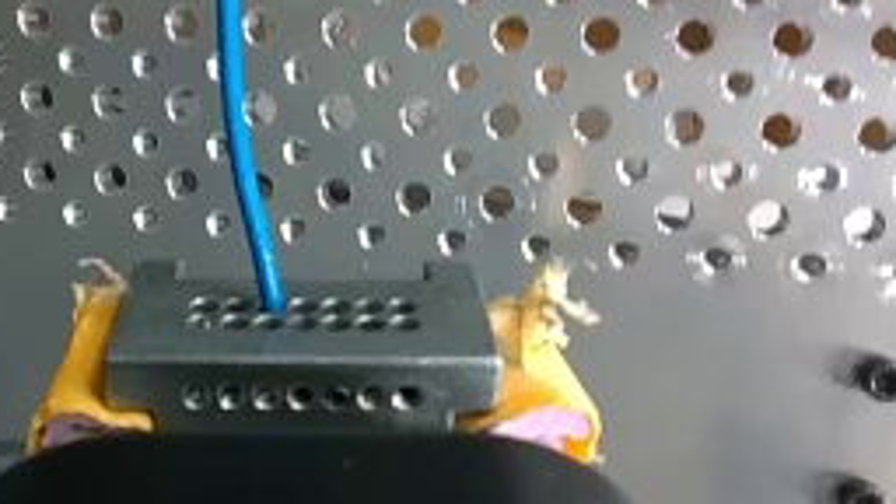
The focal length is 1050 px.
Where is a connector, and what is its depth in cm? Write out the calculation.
Pixel: (295, 330)
Opposite edges: (110, 344), (495, 344)
Size in the image = 495 - 110 = 385 px
Real size ~ 4.3 cm
Distance from the camera = focal length * real size / size in the image = 1050 * 4.3 / 385 = 11.7 cm
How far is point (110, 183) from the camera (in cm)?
27.6
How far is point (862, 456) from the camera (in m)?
0.243
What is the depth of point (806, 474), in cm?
24.7
